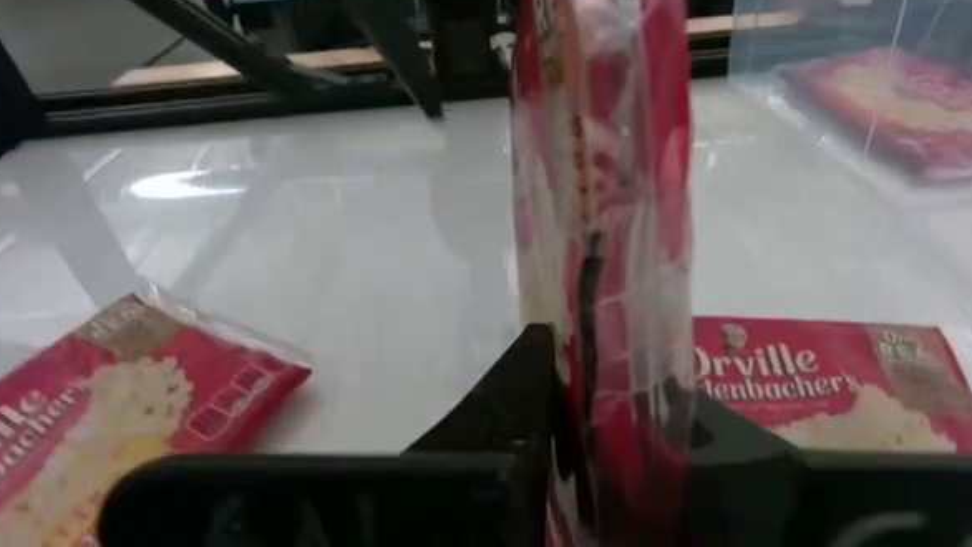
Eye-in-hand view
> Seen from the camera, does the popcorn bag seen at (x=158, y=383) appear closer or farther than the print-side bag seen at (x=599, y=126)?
farther
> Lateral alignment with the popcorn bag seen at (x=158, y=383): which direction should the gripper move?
left
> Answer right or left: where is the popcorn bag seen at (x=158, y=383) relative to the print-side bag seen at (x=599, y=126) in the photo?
left
